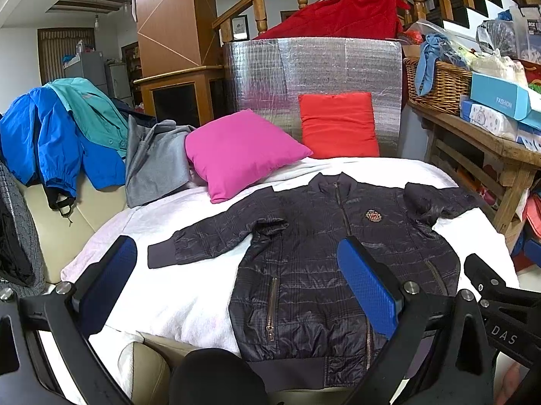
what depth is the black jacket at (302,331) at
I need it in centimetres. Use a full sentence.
The z-distance from the camera to the black jacket at (302,331) is 31.0 centimetres.
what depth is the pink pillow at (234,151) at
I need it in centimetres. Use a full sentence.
The z-distance from the camera to the pink pillow at (234,151) is 81.2 centimetres.
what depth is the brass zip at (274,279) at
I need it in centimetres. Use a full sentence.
The z-distance from the camera to the brass zip at (274,279) is 42.2 centimetres.
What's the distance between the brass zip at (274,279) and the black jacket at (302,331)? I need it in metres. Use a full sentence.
Between the brass zip at (274,279) and the black jacket at (302,331), the distance is 0.128 metres.
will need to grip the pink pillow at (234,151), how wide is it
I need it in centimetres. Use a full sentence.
The real width of the pink pillow at (234,151) is roughly 35.7 centimetres.
